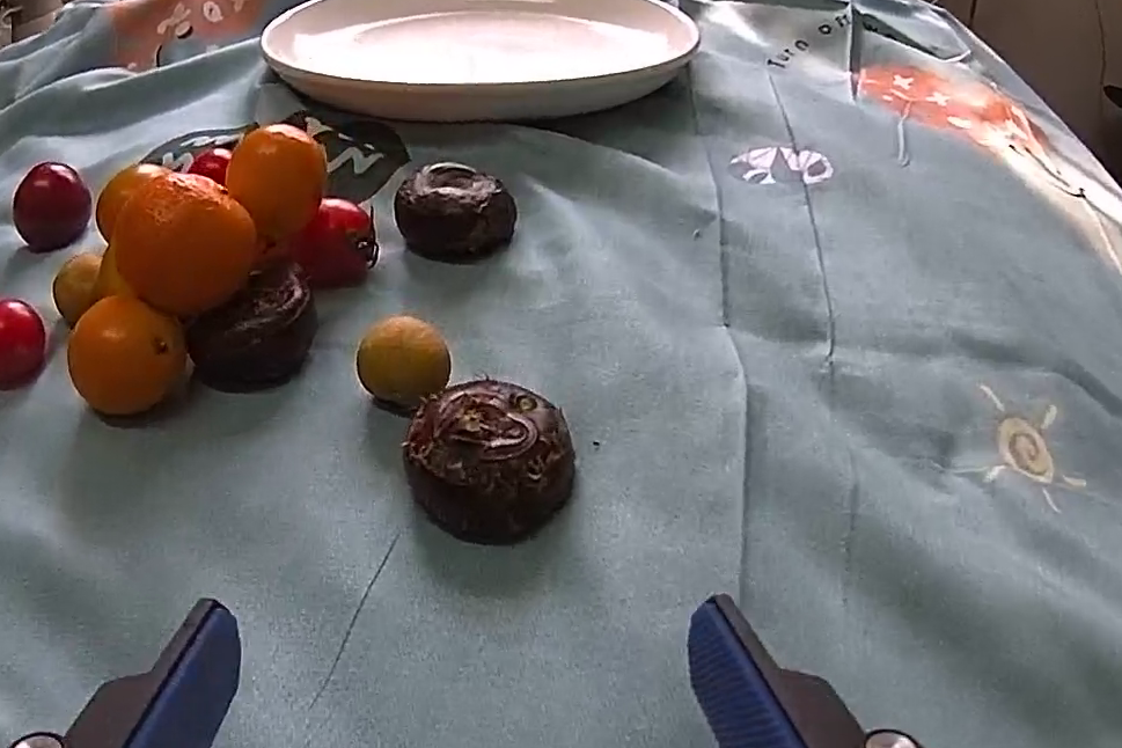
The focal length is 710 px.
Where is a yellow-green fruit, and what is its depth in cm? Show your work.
Location: (404, 357)
Opposite edges: (365, 389), (441, 333)
Apparent span = √((441 - 365)² + (389 - 333)²) = 94 px
Physical span ≈ 2.7 cm
Depth = focal length · physical span / apparent span = 710 · 2.7 / 94 = 20.4 cm
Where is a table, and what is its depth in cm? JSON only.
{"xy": [937, 385], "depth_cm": 19.3}
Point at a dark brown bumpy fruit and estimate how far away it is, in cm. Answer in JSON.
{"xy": [489, 457], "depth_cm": 16.9}
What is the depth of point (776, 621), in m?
0.15
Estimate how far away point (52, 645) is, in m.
0.15
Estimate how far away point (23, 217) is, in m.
0.27
